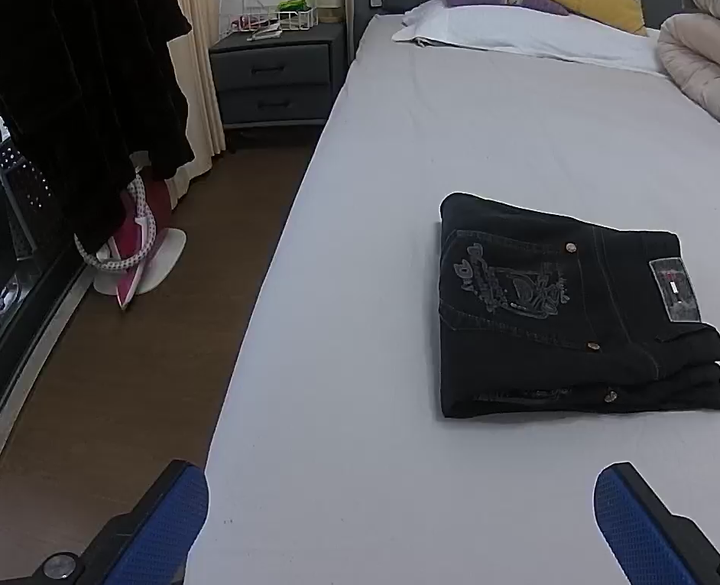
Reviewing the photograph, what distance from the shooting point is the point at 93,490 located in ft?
3.989

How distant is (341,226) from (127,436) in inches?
44.83

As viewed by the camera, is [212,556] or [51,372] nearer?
[212,556]

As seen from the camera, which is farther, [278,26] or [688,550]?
[278,26]

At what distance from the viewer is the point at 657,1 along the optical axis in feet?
6.439

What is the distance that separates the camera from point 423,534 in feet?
1.142

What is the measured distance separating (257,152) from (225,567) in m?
2.753

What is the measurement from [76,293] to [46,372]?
0.402 m

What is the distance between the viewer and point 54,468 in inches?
50.32

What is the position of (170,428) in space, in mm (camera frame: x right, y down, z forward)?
(-611, 414, 1377)

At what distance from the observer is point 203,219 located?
2272 mm

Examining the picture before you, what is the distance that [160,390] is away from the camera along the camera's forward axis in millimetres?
1496

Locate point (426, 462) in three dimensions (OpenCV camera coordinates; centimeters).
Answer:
(5.9, 15.1, 40.1)

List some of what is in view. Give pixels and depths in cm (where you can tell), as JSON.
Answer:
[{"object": "bed", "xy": [491, 566], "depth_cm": 31.9}, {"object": "pants", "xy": [575, 313]}]

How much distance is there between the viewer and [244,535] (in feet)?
1.177

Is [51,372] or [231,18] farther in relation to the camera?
[231,18]

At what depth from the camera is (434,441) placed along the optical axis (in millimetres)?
416

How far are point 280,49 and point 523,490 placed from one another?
250.3cm
